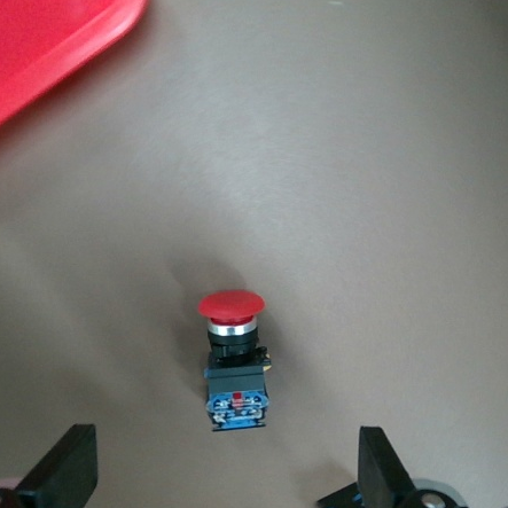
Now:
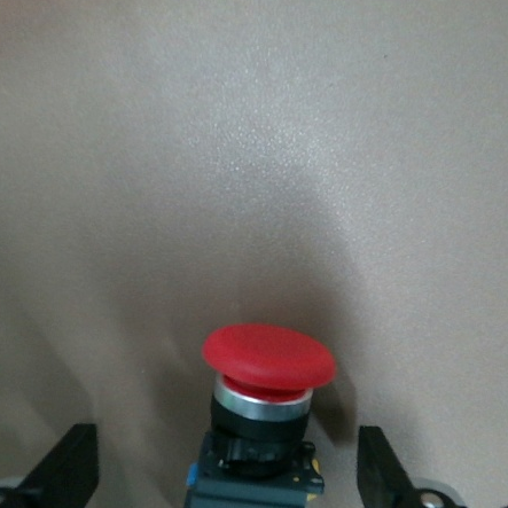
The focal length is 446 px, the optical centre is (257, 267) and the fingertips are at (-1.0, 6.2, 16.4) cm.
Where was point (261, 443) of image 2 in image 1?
[235, 346]
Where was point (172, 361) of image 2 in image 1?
[181, 319]
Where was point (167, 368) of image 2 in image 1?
[180, 324]
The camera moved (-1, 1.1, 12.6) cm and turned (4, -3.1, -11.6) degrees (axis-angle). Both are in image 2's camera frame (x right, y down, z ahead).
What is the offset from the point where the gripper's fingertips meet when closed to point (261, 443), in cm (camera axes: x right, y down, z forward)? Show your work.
In image 1: (235, 346)
Lens distortion: small
With the camera's turn undone = (235, 346) rotated by (-4, 3.1, 11.6) degrees = (240, 374)
Disparity in y = 374 - 443 = -69 px
Pixels from centre = 374 - 267 = 107 px
Depth = (focal length × move down - pixels from centre × move ahead) / disparity = (446 × 1.1 - 107 × 12.6) / (-69) = (490.6 - 1348.2) / (-69) = -857.6 / (-69) = 12.4 cm
Right of the camera = (x - centre x) × depth / focal length = (261 - 257) × 12.4 / 446 = 0.1 cm
Down from the camera = (y - centre y) × depth / focal length = (443 - 267) × 12.4 / 446 = 4.9 cm
Offset = (right, down, depth) - fingertips = (0.1, 4.9, 12.4) - (-1.0, 6.2, 16.4) = (1.1, -1.3, -4.0) cm
Between the fingers? maybe
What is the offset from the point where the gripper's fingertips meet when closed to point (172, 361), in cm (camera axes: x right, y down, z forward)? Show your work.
In image 1: (181, 319)
Lens distortion: small
With the camera's turn undone = (181, 319) rotated by (-4, 3.1, 11.6) degrees = (193, 336)
Disparity in y = 336 - 361 = -25 px
Pixels from centre = 336 - 267 = 69 px
Depth = (focal length × move down - pixels from centre × move ahead) / disparity = (446 × 1.1 - 69 × 12.6) / (-25) = (490.6 - 869.4) / (-25) = -378.8 / (-25) = 15.2 cm
Right of the camera = (x - centre x) × depth / focal length = (172 - 257) × 15.2 / 446 = -2.9 cm
Down from the camera = (y - centre y) × depth / focal length = (361 - 267) × 15.2 / 446 = 3.2 cm
Offset = (right, down, depth) - fingertips = (-2.9, 3.2, 15.2) - (-1.0, 6.2, 16.4) = (-1.9, -3.0, -1.2) cm
Between the fingers? no
